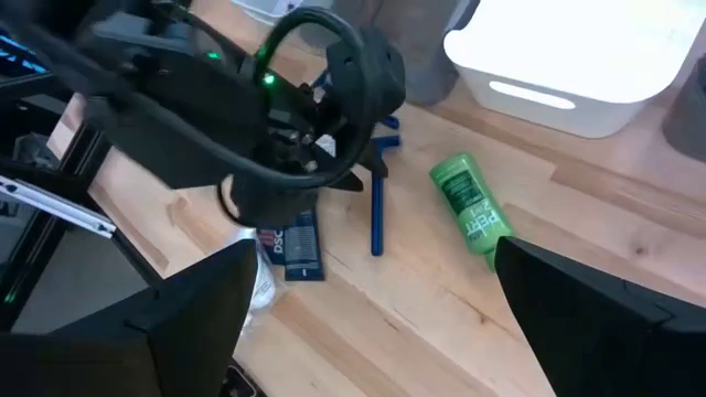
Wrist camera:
How far off are the gripper fingertips from the green bottle at pixel (x=483, y=225) (centimeters)?
~19cm
